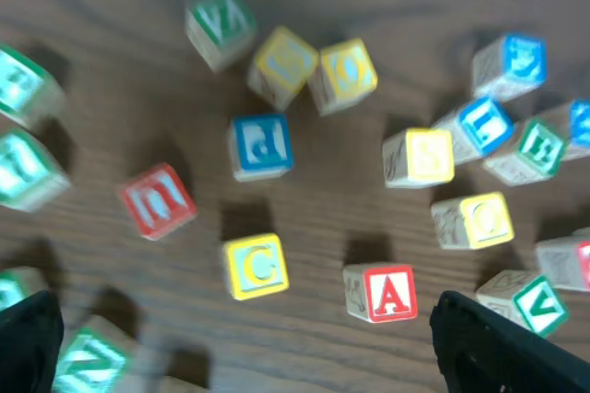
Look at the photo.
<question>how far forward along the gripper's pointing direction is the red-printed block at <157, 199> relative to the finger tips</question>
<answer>10.8 cm</answer>
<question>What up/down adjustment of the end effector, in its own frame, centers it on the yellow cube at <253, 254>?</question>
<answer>down by 5.7 cm</answer>
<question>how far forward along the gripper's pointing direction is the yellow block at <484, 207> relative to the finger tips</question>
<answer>13.3 cm</answer>
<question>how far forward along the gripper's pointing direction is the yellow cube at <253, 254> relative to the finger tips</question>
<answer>9.7 cm</answer>
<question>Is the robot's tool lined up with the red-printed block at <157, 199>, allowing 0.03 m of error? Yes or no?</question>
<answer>no</answer>
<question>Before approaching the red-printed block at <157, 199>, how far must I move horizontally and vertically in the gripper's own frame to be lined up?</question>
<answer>left by 4.5 cm / down by 2.9 cm</answer>
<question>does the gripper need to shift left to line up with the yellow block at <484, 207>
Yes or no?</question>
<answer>no</answer>
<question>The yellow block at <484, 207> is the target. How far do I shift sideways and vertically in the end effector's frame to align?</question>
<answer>right by 14.6 cm / down by 4.9 cm</answer>
